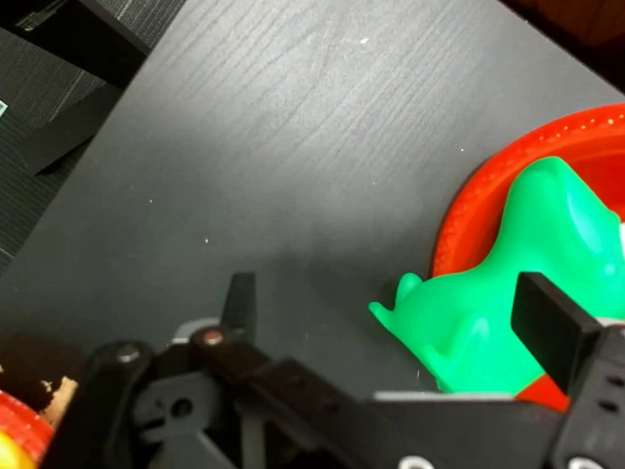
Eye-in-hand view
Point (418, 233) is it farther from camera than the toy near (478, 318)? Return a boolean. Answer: true
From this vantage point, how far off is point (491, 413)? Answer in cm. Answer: Maybe 9.4 cm.
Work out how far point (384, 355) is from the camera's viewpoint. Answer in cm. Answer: Maybe 28.3 cm.
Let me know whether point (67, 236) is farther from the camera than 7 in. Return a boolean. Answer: true
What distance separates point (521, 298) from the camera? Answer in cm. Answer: Point (521, 298) sits about 15.7 cm away.
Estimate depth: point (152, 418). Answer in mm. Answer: The depth is 107 mm.
